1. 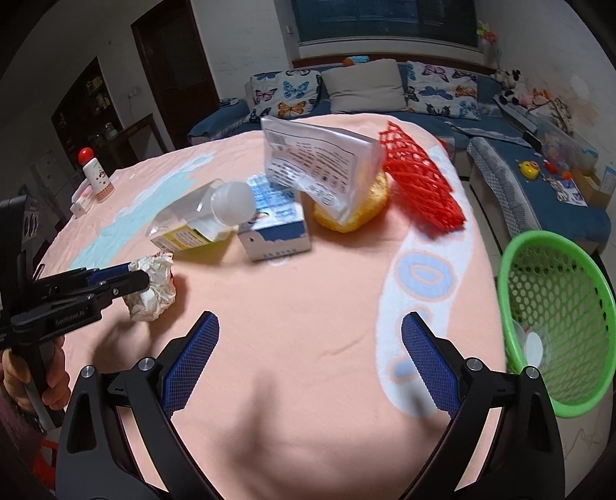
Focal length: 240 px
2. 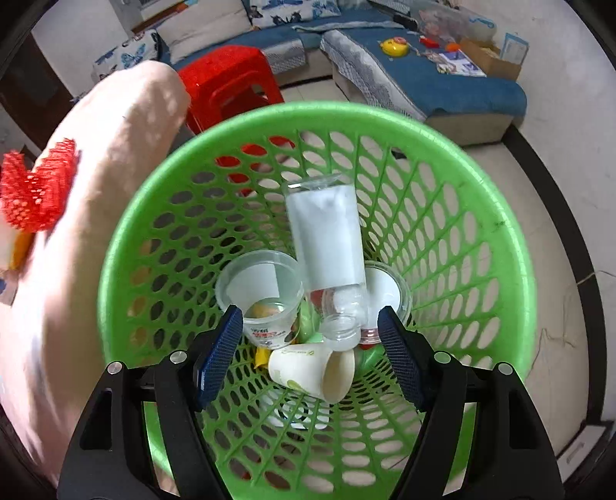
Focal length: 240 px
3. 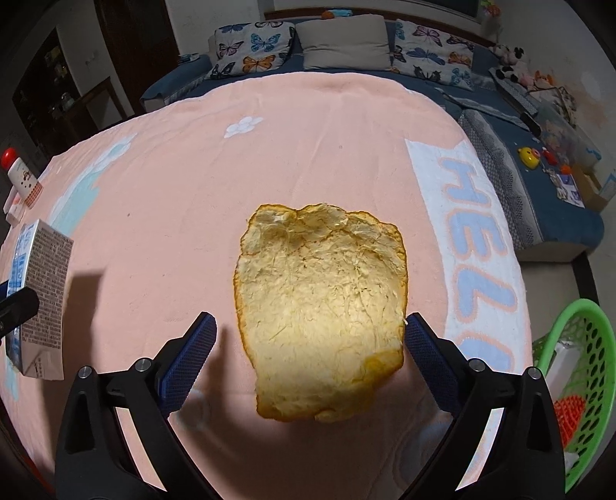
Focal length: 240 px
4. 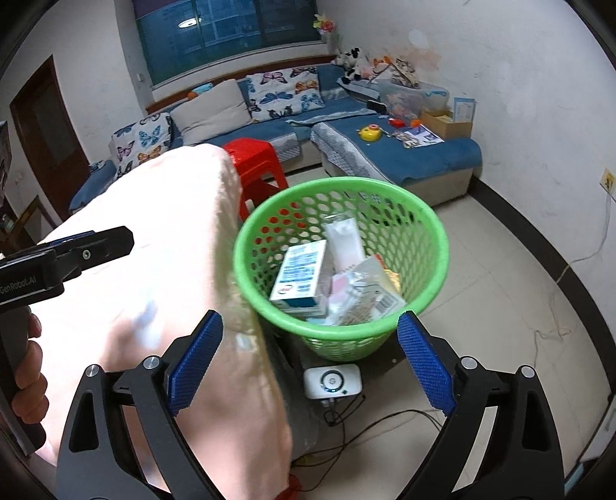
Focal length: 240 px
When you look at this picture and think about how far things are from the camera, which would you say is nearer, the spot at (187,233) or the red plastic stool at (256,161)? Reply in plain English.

The spot at (187,233) is the nearer one.

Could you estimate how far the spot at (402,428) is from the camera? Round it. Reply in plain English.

55 centimetres.

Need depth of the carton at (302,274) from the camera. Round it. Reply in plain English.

Estimated at 31 centimetres.

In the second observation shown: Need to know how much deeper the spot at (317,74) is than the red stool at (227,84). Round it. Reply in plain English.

Looks like 56 centimetres.

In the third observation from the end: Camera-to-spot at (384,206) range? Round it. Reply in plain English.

The camera is 21 centimetres from the spot at (384,206).

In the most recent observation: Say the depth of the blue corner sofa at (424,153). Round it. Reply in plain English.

I'd estimate 97 centimetres.

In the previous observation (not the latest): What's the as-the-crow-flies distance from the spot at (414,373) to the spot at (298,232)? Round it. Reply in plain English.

Approximately 10 centimetres.

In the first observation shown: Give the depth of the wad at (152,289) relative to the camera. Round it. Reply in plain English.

It's about 18 centimetres away.

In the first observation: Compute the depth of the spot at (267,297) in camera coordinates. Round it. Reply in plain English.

Estimated at 21 centimetres.

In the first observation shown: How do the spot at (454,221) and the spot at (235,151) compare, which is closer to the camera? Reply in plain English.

The spot at (454,221) is closest.

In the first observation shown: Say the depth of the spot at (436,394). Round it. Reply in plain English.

Somewhere near 7 centimetres.

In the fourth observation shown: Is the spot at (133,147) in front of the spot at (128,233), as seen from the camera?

No

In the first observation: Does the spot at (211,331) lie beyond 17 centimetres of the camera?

No

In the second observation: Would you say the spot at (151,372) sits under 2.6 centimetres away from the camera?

No

